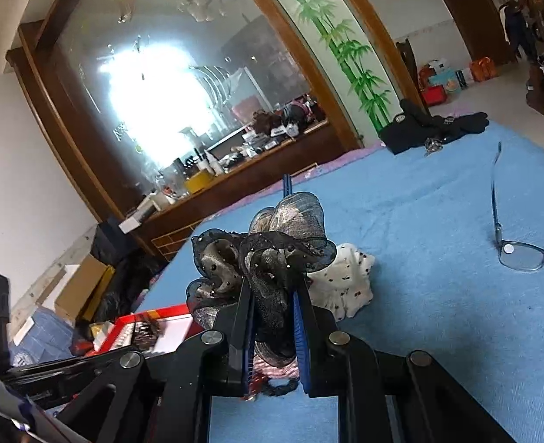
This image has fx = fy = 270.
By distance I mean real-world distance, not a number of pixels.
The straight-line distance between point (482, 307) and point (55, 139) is 1.947 meters.
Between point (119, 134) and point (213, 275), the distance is 1.426 meters.
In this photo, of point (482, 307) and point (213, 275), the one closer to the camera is point (213, 275).
